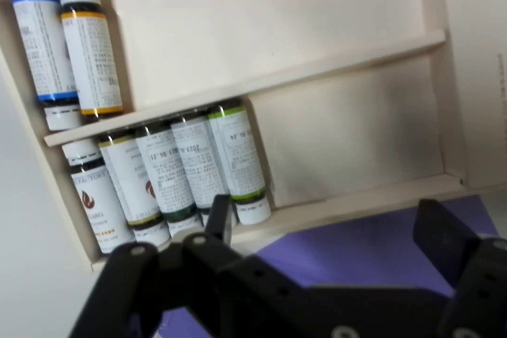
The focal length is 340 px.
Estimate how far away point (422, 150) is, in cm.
23.2
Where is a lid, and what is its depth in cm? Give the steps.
Location: (80, 150)
Opposite edges: (65, 157), (98, 146)
Apparent span = √((98 - 65)² + (157 - 146)²) = 35 px
Physical span ≈ 2.1 cm
Depth = focal length · physical span / apparent span = 340 · 2.1 / 35 = 20.4 cm
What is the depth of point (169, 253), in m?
0.116
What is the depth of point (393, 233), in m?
0.250
